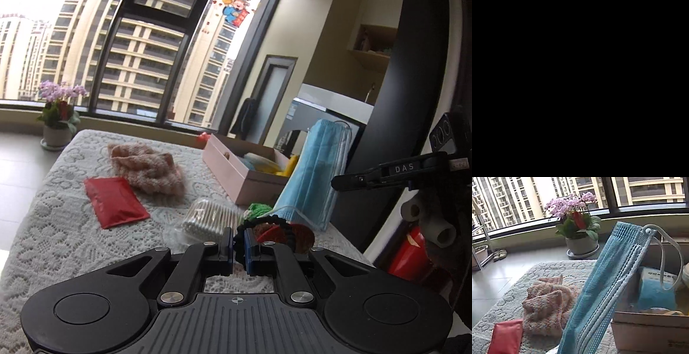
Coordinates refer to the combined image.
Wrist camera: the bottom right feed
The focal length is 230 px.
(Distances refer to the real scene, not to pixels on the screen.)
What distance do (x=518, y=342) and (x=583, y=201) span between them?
1.543 metres

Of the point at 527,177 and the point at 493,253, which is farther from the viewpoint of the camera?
the point at 493,253

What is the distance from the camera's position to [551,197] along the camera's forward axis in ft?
7.280

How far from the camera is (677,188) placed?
1.775 metres

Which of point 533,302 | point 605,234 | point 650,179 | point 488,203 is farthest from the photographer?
point 488,203

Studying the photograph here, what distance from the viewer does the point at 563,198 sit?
6.408 ft

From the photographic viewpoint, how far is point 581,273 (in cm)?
54.0

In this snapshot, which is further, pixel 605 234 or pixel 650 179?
pixel 605 234

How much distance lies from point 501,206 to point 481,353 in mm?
2334

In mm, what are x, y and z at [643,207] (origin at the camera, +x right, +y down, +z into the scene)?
(529, -505, 1930)

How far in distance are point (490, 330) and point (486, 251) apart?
2.258 metres

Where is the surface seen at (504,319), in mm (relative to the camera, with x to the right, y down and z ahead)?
(-156, 108, 455)

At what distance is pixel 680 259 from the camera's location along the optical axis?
15.25 inches

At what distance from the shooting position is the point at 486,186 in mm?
2369

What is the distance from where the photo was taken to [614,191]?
77.60 inches

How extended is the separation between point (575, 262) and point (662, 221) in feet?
4.806

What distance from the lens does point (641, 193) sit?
1.914m
